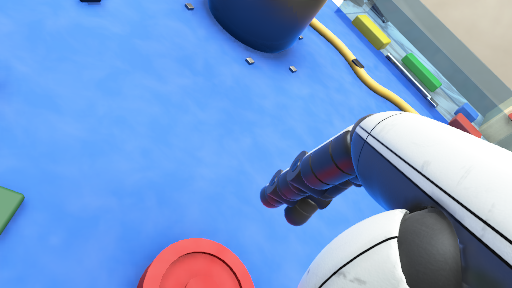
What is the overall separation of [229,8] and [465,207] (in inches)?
22.27

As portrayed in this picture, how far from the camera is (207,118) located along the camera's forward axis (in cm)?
47.4

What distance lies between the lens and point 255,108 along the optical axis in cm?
54.1

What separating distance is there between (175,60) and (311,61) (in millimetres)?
322

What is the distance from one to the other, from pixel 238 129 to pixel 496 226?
16.61 inches

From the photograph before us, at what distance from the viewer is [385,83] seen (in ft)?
2.87

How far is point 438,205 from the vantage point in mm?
98

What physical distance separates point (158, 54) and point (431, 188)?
45.6cm

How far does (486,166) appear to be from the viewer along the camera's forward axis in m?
0.09

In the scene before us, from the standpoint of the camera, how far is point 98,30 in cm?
46.3

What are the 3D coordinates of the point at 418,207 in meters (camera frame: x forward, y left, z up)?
(0.108, -0.048, -0.019)

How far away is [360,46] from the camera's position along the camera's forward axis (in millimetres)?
934

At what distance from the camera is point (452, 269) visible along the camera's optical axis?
0.285ft

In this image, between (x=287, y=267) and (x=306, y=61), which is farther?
(x=306, y=61)

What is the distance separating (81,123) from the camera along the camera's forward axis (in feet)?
1.22

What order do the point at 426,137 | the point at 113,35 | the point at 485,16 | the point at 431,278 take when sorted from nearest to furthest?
the point at 431,278 < the point at 426,137 < the point at 113,35 < the point at 485,16

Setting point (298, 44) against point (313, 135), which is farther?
point (298, 44)

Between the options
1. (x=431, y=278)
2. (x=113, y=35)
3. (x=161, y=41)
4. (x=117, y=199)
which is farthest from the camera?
(x=161, y=41)

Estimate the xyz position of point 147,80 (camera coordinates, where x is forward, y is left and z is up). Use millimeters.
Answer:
(457, 137, 80)

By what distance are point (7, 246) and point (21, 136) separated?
0.341 ft

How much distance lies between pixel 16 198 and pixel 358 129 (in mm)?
274

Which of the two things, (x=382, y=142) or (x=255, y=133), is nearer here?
(x=382, y=142)

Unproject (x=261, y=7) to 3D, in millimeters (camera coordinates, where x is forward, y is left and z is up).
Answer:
(574, -9, 216)
